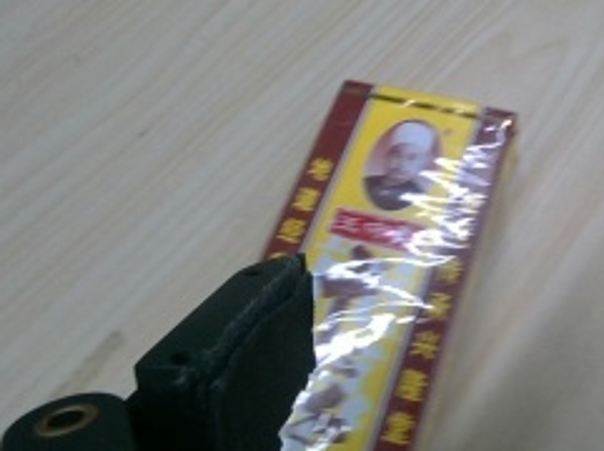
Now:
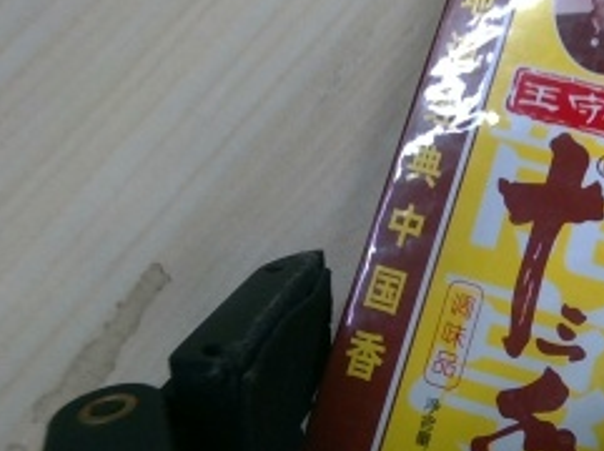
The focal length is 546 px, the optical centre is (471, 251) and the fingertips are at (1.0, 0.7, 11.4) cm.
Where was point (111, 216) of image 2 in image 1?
[90, 301]
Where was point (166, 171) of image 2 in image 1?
[131, 272]
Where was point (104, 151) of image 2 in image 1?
[92, 259]
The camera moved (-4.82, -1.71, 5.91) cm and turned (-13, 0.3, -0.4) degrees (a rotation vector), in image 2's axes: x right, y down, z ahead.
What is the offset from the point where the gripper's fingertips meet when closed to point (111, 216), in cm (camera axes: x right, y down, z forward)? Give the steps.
In image 1: (90, 301)
Lens distortion: small
Corrected for the turn = (90, 301) rotated by (13, -0.3, 0.4) degrees = (84, 174)
Shift in y = 174 - 216 = -42 px
Pixels from centre = 174 - 251 = -77 px
Depth = (focal length × move down - pixels from centre × move ahead) / shift = (546 × (-1.71) - (-77) × 5.91) / (-42) = (-933.66 - (-455.07)) / (-42) = -478.59 / (-42) = 11.4 cm
Right of the camera = (x - centre x) × depth / focal length = (111 - 471) × 11.4 / 546 = -7.5 cm
Down from the camera = (y - centre y) × depth / focal length = (216 - 251) × 11.4 / 546 = -0.7 cm
From the fingertips = (right, down, depth) - fingertips = (-7.5, -0.7, 11.4) - (1.0, 0.7, 11.4) = (-8.5, -1.4, 0.0) cm
Between the fingers? no
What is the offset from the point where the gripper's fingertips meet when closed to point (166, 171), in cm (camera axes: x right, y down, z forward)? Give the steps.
In image 1: (131, 272)
Lens distortion: small
Corrected for the turn = (131, 272) rotated by (13, -0.3, 0.4) degrees = (121, 144)
Shift in x = 121 - 166 = -45 px
Pixels from centre = 121 - 471 = -350 px
Depth = (focal length × move right - pixels from centre × move ahead) / shift = (546 × (-4.82) - (-350) × 5.91) / (-45) = (-2631.72 - (-2068.5)) / (-45) = -563.22 / (-45) = 12.5 cm
Right of the camera = (x - centre x) × depth / focal length = (166 - 471) × 12.5 / 546 = -7.0 cm
Down from the camera = (y - centre y) × depth / focal length = (171 - 251) × 12.5 / 546 = -1.8 cm
From the fingertips = (right, down, depth) - fingertips = (-7.0, -1.8, 12.5) - (1.0, 0.7, 11.4) = (-8.0, -2.5, 1.1) cm
Between the fingers? no
